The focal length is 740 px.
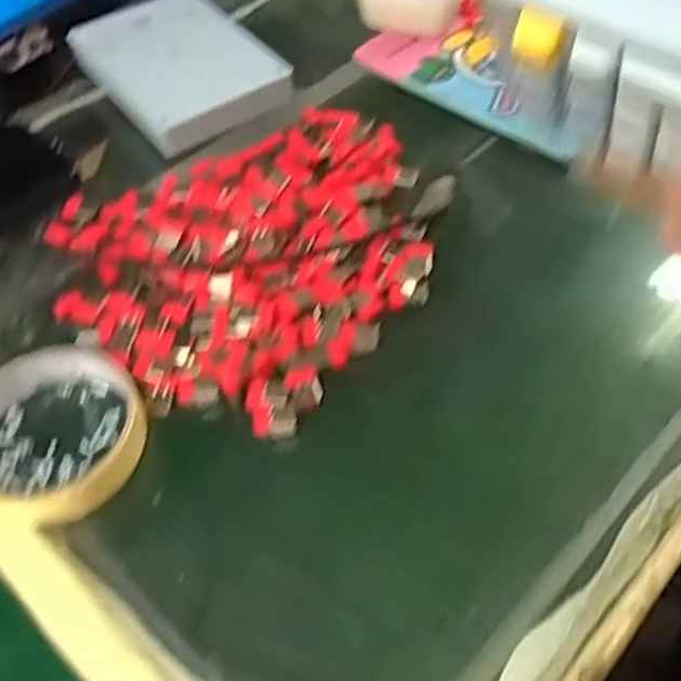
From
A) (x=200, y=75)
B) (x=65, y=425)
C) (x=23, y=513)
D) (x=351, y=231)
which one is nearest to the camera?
(x=23, y=513)

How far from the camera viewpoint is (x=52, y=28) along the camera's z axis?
2.199ft

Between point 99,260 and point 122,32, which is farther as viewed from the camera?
point 122,32

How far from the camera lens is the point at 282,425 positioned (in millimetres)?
356

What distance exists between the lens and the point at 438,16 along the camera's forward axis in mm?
538

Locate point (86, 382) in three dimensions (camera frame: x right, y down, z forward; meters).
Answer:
(-0.129, 0.021, 0.375)

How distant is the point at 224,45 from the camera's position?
512 mm

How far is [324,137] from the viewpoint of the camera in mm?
481

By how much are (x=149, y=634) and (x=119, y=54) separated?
0.39 metres

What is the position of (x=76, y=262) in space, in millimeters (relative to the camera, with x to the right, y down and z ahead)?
(-152, -45, 430)

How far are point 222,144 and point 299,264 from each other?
0.14 m

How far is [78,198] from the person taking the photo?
1.504 ft

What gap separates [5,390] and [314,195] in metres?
0.20

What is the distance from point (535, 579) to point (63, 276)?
0.32m

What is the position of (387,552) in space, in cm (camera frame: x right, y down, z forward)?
(2.7, 12.1, 41.7)

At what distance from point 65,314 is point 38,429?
0.07 meters

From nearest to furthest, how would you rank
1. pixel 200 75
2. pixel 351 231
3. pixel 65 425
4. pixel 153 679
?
1. pixel 153 679
2. pixel 65 425
3. pixel 351 231
4. pixel 200 75

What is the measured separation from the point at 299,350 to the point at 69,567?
0.484 ft

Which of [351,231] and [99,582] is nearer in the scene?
[99,582]

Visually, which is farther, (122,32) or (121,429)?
(122,32)

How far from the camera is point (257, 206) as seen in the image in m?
0.44

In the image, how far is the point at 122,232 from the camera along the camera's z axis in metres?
0.44

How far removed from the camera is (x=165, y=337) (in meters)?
0.39
